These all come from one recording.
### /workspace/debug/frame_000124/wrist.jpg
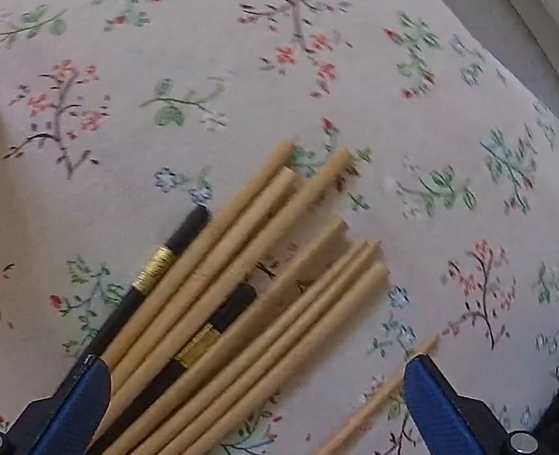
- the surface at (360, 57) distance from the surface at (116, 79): 0.123 metres
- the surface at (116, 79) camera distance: 0.170 metres
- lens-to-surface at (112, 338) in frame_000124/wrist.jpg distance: 0.158 metres
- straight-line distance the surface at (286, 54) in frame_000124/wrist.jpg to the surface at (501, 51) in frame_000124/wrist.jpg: 0.565 metres
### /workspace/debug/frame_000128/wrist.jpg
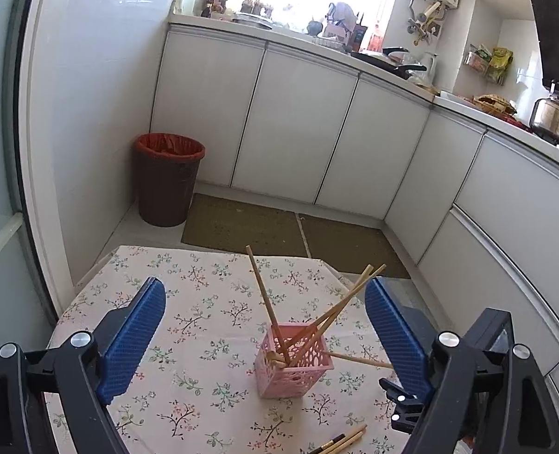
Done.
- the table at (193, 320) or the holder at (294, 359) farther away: The table
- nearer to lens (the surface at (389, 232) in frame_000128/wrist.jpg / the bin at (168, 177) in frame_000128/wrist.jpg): The bin at (168, 177) in frame_000128/wrist.jpg
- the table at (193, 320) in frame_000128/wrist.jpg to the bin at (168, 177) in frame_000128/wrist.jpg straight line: 0.617 metres
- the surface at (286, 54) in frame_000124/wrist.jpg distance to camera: 0.188 metres
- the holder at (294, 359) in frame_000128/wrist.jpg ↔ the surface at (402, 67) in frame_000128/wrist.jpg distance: 1.272 metres
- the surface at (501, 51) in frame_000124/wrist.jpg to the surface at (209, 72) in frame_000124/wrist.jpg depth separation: 0.377 metres
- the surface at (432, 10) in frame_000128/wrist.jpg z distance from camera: 1.189 metres
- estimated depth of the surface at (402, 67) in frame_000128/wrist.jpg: 1.074 metres
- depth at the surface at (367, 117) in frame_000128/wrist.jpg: 1.139 metres
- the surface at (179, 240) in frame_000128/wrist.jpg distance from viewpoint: 0.995 metres
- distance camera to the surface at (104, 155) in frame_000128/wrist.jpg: 0.697 metres
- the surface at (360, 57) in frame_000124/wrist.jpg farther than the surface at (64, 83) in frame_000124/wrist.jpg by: 0.032 metres
